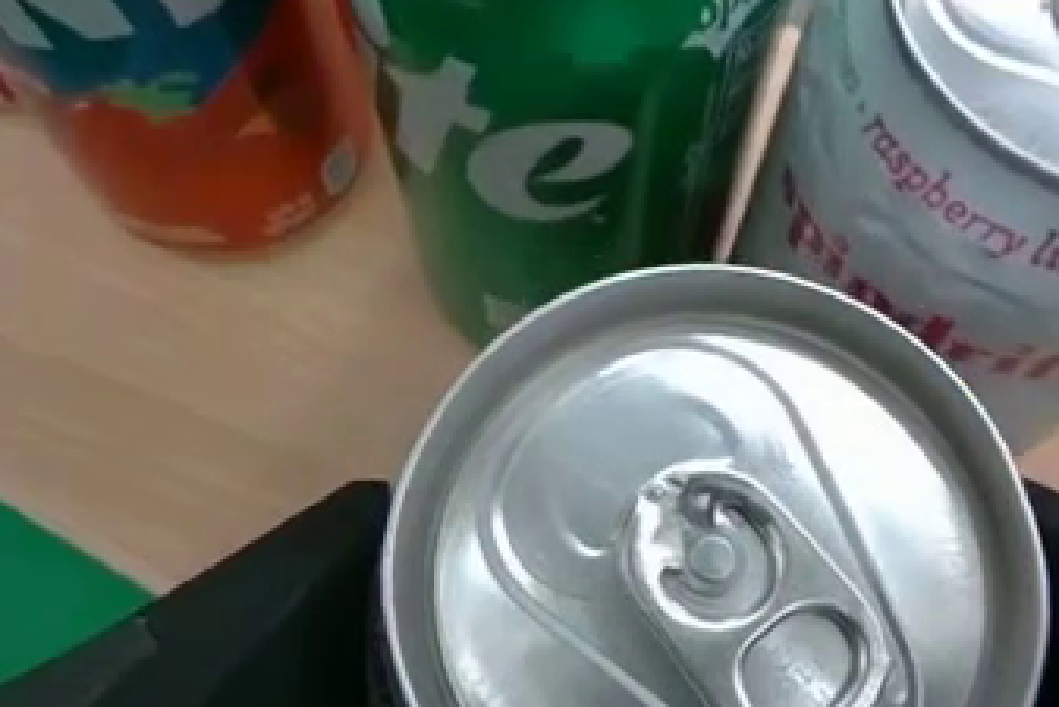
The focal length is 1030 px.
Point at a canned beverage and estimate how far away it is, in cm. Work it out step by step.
Position in the image: (718, 582)
Endpoints: (382, 595), (1045, 603)
Span in the image = √((1045 - 382)² + (603 - 595)²) = 663 px
Real span ≈ 5.6 cm
Depth = focal length × real span / span in the image = 1030 × 5.6 / 663 = 8.7 cm
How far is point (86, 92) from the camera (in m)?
0.167
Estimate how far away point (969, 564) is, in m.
0.089
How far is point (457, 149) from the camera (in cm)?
14.2
